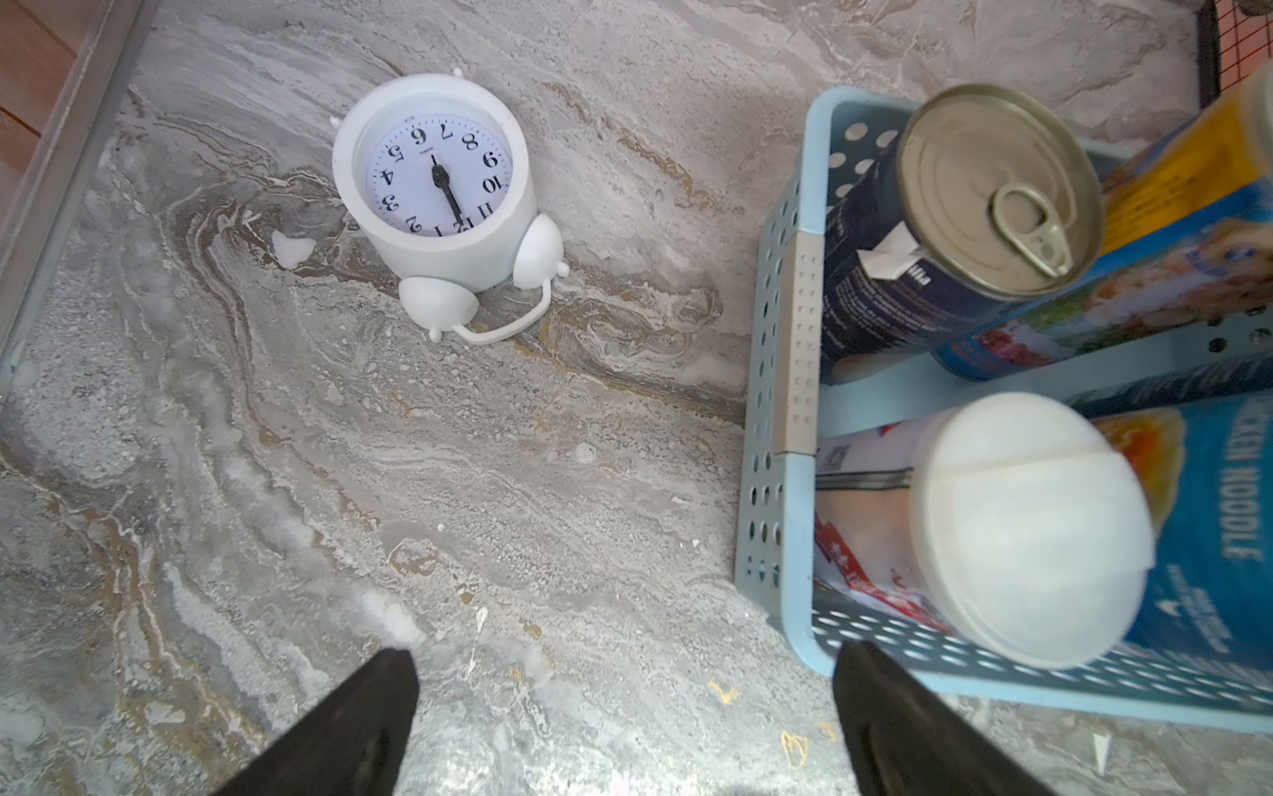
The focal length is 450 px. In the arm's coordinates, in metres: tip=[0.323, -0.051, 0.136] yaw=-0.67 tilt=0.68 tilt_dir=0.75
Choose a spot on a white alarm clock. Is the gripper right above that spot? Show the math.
White alarm clock: pixel (431, 164)
Spot straight below the gripper: (594, 573)
Gap right in the picture ≈ -0.081 m
Gap up in the picture ≈ 0.182 m
Picture right, in the arm's axes = (cos(yaw), sin(yaw)) = (cos(-0.67), sin(-0.67)) = (0.784, -0.621)
Picture up, in the arm's axes = (-sin(yaw), cos(yaw)) = (0.621, 0.784)
Move = gap right × picture right + gap up × picture up = -0.081 × (0.784, -0.621) + 0.182 × (0.621, 0.784) = (0.050, 0.193) m
Goal = tip + move = (0.323, -0.051) + (0.050, 0.193) = (0.373, 0.142) m
Distance to move = √(0.050² + 0.193²) = 0.199 m
Lined up (within 0.02 m)? 0.199 ≥ 0.02, so no
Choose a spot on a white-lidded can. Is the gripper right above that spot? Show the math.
White-lidded can: pixel (983, 523)
Spot straight below the gripper: (594, 573)
Gap right in the picture ≈ 0.092 m
Gap up in the picture ≈ 0.026 m
Picture right, in the arm's axes = (cos(yaw), sin(yaw)) = (cos(-0.67), sin(-0.67)) = (0.784, -0.621)
Picture up, in the arm's axes = (-sin(yaw), cos(yaw)) = (0.621, 0.784)
Move = gap right × picture right + gap up × picture up = 0.092 × (0.784, -0.621) + 0.026 × (0.621, 0.784) = (0.088, -0.037) m
Goal = tip + move = (0.323, -0.051) + (0.088, -0.037) = (0.411, -0.088) m
Distance to move = √(0.088² + (-0.037)²) = 0.095 m
Lined up (within 0.02 m)? 0.095 ≥ 0.02, so no
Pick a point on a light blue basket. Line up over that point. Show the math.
Light blue basket: pixel (797, 410)
Spot straight below the gripper: (594, 573)
Gap right in the picture ≈ 0.065 m
Gap up in the picture ≈ 0.059 m
Picture right, in the arm's axes = (cos(yaw), sin(yaw)) = (cos(-0.67), sin(-0.67)) = (0.784, -0.621)
Picture up, in the arm's axes = (-sin(yaw), cos(yaw)) = (0.621, 0.784)
Move = gap right × picture right + gap up × picture up = 0.065 × (0.784, -0.621) + 0.059 × (0.621, 0.784) = (0.088, 0.006) m
Goal = tip + move = (0.323, -0.051) + (0.088, 0.006) = (0.411, -0.045) m
Distance to move = √(0.088² + 0.006²) = 0.088 m
Lined up to begin with (within 0.02 m)? 0.088 ≥ 0.02, so no
